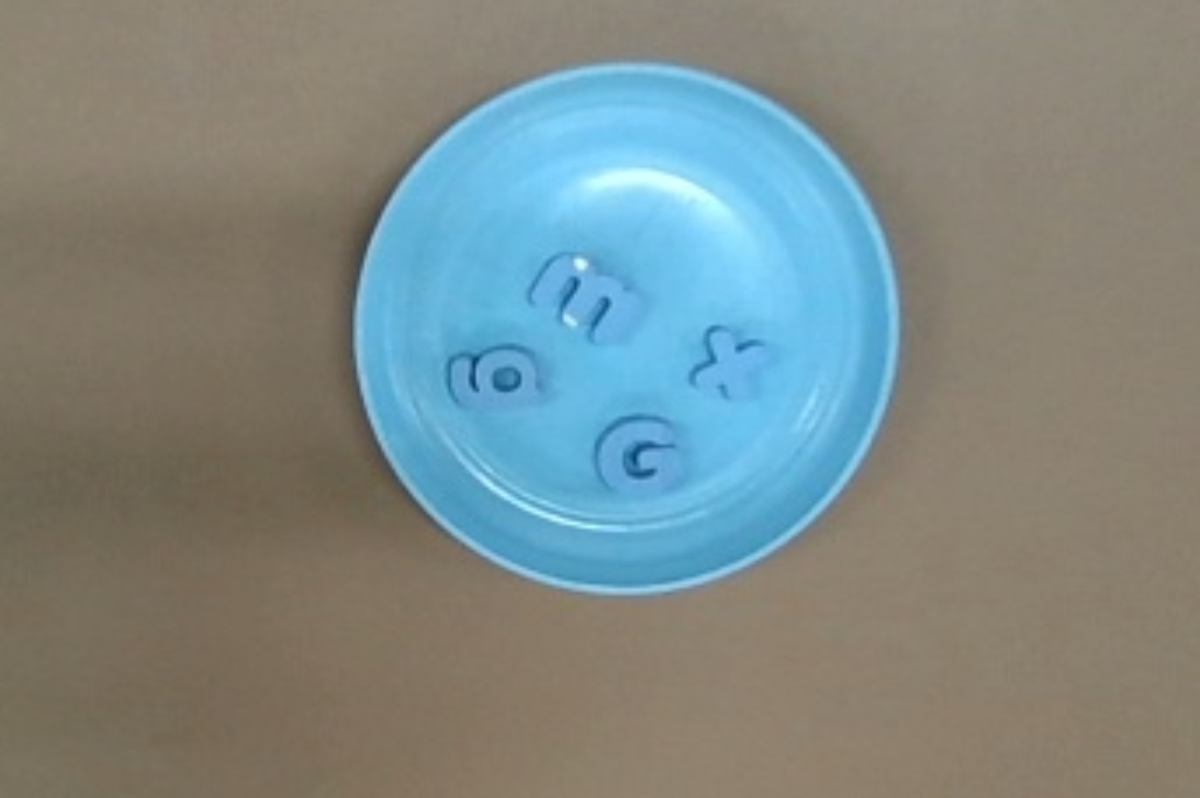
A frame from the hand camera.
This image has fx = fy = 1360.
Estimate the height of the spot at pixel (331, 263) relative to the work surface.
0.000m
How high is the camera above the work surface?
0.506m
